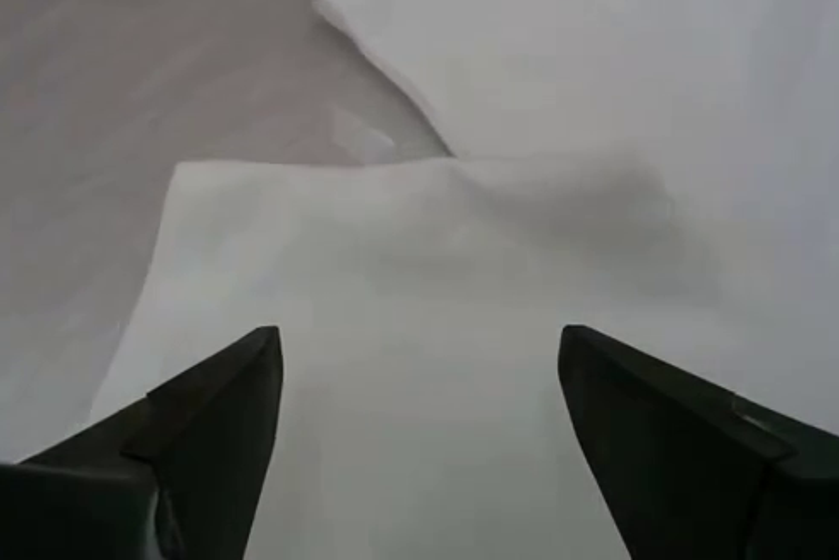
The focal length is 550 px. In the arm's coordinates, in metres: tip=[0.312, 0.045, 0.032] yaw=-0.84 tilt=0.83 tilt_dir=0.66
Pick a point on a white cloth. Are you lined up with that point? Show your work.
White cloth: at (401, 337)
Going straight down, the gripper lands at: (396, 404)
Gap right in the image ~ 0.002 m
Gap up in the image ~ 0.019 m
Image right, in the arm's axes = (cos(yaw), sin(yaw)) = (cos(-0.84), sin(-0.84)) = (0.667, -0.745)
Image up, in the arm's axes = (-sin(yaw), cos(yaw)) = (0.745, 0.667)
Move = gap right * image right + gap up * image up = 0.002 * (0.667, -0.745) + 0.019 * (0.745, 0.667) = (0.015, 0.011) m
Goal = tip + move = (0.312, 0.045) + (0.015, 0.011) = (0.327, 0.056) m
Distance to move = sqrt(0.015**2 + 0.011**2) = 0.019 m
Lined up (within 0.02 m)? 0.019 < 0.02, so yes
